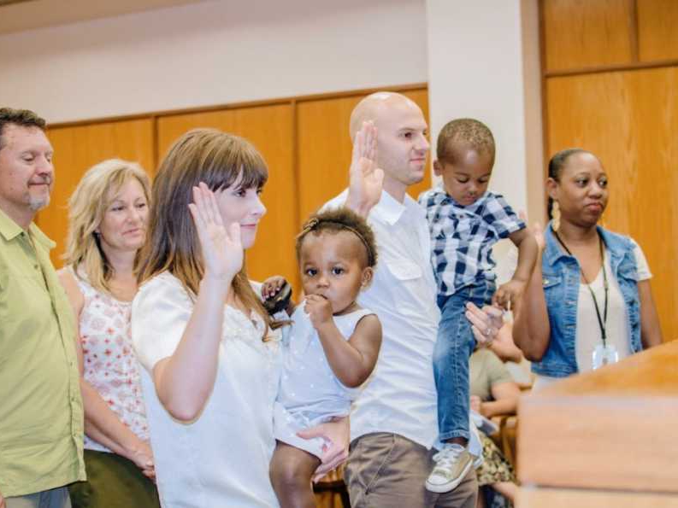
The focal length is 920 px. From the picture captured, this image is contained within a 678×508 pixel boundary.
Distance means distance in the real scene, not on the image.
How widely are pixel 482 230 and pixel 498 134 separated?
8.76 feet

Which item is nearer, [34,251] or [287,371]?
[287,371]

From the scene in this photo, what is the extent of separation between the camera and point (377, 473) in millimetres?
2635

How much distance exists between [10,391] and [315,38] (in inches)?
185

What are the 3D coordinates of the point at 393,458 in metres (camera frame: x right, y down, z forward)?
(0.16, 0.59, 2.66)

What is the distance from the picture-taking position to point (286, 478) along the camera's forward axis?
1.85 m

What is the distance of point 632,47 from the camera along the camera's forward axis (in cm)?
577

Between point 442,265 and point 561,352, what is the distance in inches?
27.8

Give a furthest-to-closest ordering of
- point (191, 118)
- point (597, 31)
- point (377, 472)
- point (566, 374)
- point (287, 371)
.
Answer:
1. point (191, 118)
2. point (597, 31)
3. point (566, 374)
4. point (377, 472)
5. point (287, 371)

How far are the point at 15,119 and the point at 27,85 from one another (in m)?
5.36

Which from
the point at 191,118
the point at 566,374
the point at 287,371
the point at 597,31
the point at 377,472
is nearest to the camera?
the point at 287,371

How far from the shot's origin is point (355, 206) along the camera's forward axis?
2458mm

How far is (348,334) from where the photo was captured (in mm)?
2225

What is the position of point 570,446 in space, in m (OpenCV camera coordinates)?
(0.15, 0.13, 0.60)

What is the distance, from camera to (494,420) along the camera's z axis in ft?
16.1

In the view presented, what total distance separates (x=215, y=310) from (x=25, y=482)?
3.69 feet

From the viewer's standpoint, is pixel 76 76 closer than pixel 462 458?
No

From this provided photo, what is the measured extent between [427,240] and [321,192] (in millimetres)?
3849

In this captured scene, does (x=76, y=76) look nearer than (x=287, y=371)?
No

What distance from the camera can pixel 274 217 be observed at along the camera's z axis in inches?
270

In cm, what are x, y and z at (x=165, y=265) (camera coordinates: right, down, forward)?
(-35, 2, 188)

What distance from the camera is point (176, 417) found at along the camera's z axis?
1640 millimetres

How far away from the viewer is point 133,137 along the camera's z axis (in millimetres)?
7363
